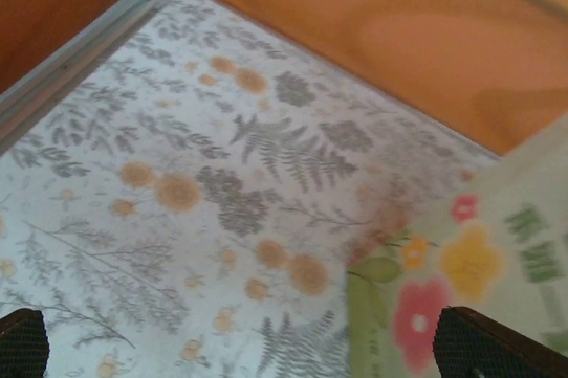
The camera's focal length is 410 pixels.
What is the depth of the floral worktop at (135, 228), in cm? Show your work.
True size ≈ 34.5 cm
Opposite edges: (1, 157), (348, 342)
Size in the image = sqrt((348 - 1)^2 + (342 - 157)^2) = 393 px
Distance = focal length * true size / size in the image = 410 * 34.5 / 393 = 36.0 cm
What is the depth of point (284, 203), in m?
0.422
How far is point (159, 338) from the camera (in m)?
0.315
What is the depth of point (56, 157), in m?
0.370
